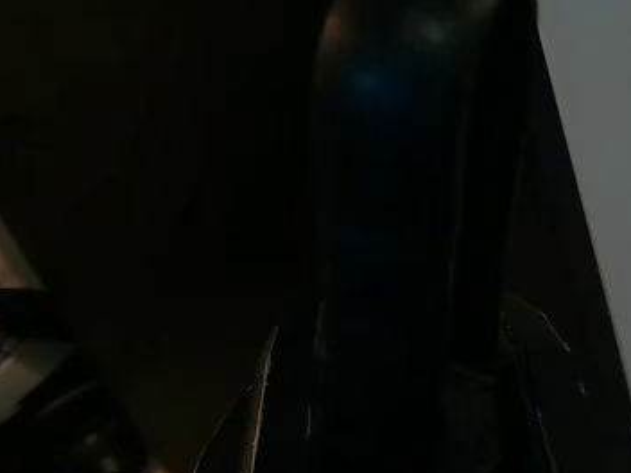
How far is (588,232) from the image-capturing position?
564mm

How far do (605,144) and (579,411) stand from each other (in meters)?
0.526

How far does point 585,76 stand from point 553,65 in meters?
0.036

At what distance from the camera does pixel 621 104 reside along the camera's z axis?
1.808ft

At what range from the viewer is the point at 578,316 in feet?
1.918

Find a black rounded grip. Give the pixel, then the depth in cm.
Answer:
[416,287], 6.4 cm

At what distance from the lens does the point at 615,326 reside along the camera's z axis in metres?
0.604

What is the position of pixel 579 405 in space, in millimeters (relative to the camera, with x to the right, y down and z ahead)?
(27, 17, 73)

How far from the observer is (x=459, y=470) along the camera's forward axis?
0.237 ft

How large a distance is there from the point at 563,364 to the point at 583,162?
504 millimetres

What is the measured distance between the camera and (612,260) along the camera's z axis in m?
0.585

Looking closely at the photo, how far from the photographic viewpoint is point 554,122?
20.47 inches

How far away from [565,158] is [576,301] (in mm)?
122

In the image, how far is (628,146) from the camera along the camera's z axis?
0.565 meters

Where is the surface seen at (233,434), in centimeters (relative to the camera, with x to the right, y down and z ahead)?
(-0.8, 2.0, 7.4)
